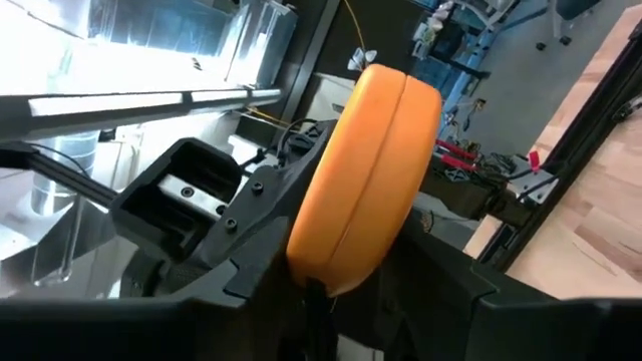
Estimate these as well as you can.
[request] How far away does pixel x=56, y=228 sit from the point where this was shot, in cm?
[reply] Roughly 223 centimeters.
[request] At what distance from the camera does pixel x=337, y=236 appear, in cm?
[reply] Depth: 8 centimeters.
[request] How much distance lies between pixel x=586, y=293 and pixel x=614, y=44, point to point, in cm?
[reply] It comes to 46 centimeters.
